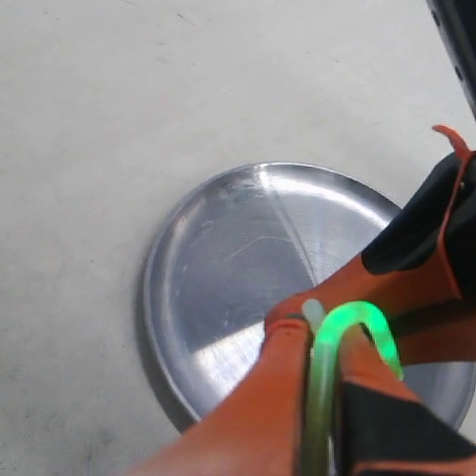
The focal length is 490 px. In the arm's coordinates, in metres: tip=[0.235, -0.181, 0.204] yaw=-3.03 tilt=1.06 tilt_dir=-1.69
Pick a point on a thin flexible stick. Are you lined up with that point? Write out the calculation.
Thin flexible stick: at (355, 319)
Going straight down, the gripper lands: below the picture
Error right in the picture ≈ -0.001 m
Error up in the picture ≈ -0.003 m
Picture right, in the arm's axes = (cos(yaw), sin(yaw)) = (cos(-3.03), sin(-3.03)) = (-0.994, -0.111)
Picture up, in the arm's axes = (-sin(yaw), cos(yaw)) = (0.111, -0.994)
Move = error right × picture right + error up × picture up = -0.001 × (-0.994, -0.111) + (-0.003) × (0.111, -0.994) = (0.001, 0.003) m
Goal = tip + move = (0.235, -0.181) + (0.001, 0.003) = (0.236, -0.178) m
Distance to move = √(0.001² + 0.003²) = 0.003 m
Lined up (within 0.02 m)? 0.003 < 0.02, so yes
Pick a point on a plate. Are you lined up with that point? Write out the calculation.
Plate: at (209, 283)
Going straight down, the gripper lands: below the picture
Error right in the picture ≈ 0.005 m
Error up in the picture ≈ 0.138 m
Picture right, in the arm's axes = (cos(yaw), sin(yaw)) = (cos(-3.03), sin(-3.03)) = (-0.994, -0.111)
Picture up, in the arm's axes = (-sin(yaw), cos(yaw)) = (0.111, -0.994)
Move = error right × picture right + error up × picture up = 0.005 × (-0.994, -0.111) + 0.138 × (0.111, -0.994) = (0.010, -0.138) m
Goal = tip + move = (0.235, -0.181) + (0.010, -0.138) = (0.245, -0.319) m
Distance to move = √(0.010² + (-0.138)²) = 0.138 m
Lined up (within 0.02 m)? 0.138 ≥ 0.02, so no
